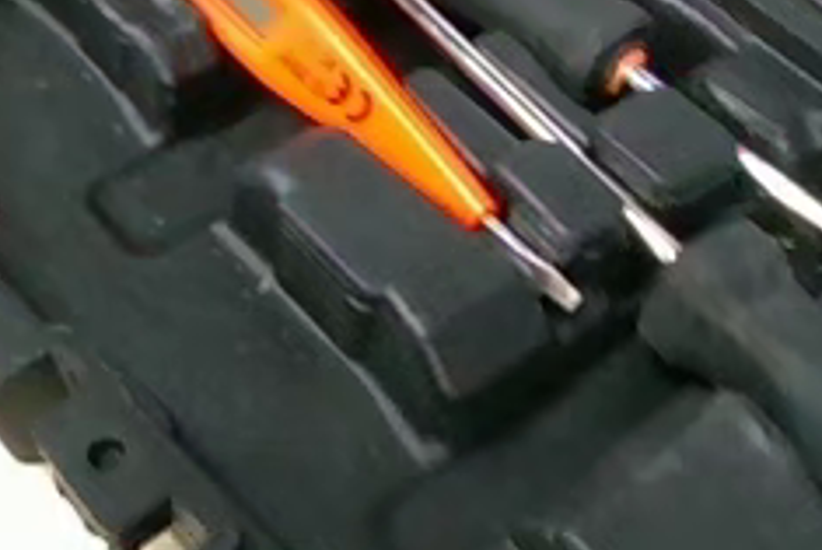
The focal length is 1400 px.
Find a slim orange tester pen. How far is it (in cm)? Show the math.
Position in the image: (288, 36)
Opposite edges: (307, 116), (370, 49)
Size in pixels = √((370 − 307)² + (116 − 49)²) = 92 px
Real size ≈ 1.5 cm
Distance from the camera = focal length × real size ÷ size in pixels = 1400 × 1.5 ÷ 92 = 22.8 cm
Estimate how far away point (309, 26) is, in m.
0.230
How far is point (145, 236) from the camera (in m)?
0.218
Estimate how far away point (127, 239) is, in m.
0.217
